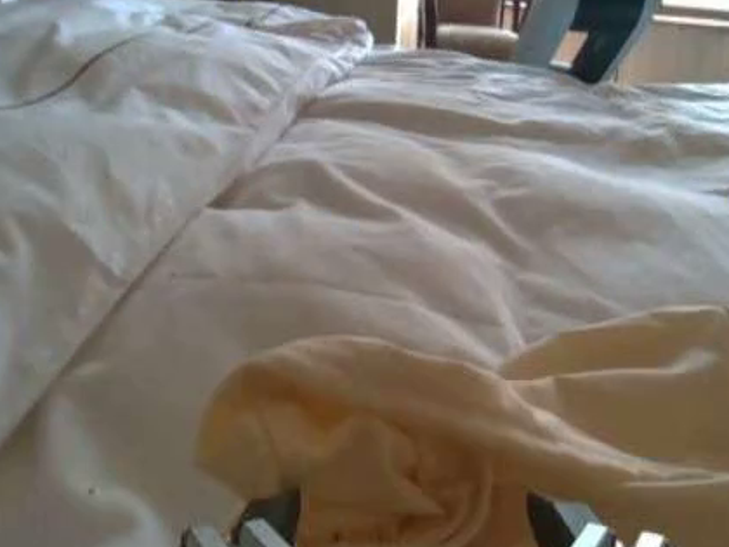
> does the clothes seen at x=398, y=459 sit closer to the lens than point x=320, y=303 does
Yes.
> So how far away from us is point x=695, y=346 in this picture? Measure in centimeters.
About 30.9 cm.
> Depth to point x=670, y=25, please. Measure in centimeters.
About 378.7 cm.
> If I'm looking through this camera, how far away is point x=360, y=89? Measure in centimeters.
About 84.5 cm.
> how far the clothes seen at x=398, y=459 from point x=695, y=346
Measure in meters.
About 0.198 m.
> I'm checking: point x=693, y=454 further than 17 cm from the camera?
Yes.
